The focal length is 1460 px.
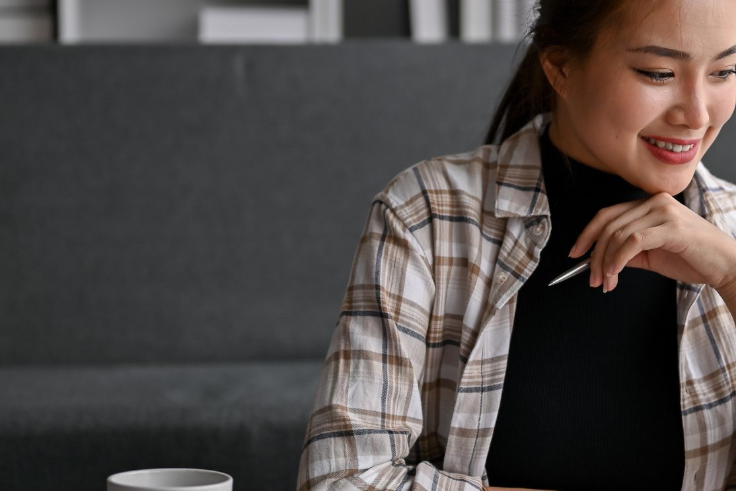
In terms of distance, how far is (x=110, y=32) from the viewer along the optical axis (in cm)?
347

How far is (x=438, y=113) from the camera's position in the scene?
2.49 meters

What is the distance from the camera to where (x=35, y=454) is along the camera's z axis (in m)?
2.01

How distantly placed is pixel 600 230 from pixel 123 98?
142 cm

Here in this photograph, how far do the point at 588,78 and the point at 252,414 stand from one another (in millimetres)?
905

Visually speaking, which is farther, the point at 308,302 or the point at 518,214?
the point at 308,302

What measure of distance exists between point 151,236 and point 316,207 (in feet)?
0.90

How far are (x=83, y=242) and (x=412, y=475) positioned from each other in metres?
1.33

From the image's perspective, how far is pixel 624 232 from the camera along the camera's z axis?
1.20 m

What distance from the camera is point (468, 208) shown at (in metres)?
1.34

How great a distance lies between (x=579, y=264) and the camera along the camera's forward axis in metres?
1.34

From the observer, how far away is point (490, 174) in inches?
54.1

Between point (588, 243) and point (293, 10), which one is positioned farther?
point (293, 10)

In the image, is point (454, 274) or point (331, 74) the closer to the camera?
point (454, 274)

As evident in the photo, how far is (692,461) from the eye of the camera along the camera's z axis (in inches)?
50.9

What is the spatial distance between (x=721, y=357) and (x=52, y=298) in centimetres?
141

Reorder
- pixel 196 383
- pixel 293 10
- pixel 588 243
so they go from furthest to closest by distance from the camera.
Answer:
pixel 293 10
pixel 196 383
pixel 588 243

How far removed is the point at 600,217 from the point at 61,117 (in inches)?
57.2

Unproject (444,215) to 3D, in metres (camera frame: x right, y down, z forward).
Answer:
(0.07, -0.03, 1.33)

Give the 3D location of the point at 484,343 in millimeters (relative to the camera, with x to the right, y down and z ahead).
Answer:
(104, 88, 1297)

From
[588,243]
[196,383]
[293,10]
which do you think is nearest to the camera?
[588,243]

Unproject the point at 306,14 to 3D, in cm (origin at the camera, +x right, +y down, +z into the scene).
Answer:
(-13, -50, 318)

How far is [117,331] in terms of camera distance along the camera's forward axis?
2.44 metres
